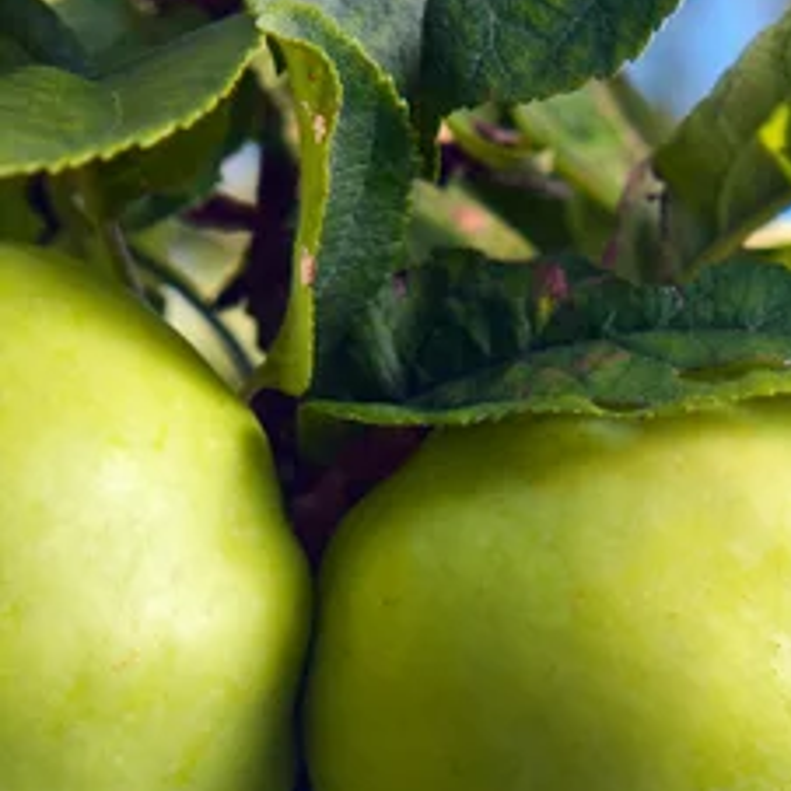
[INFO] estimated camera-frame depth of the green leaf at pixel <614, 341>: 35cm
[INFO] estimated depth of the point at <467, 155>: 41cm
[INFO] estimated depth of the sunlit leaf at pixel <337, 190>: 33cm
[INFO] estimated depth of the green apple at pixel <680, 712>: 35cm
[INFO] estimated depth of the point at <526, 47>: 33cm
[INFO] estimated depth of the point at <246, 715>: 35cm
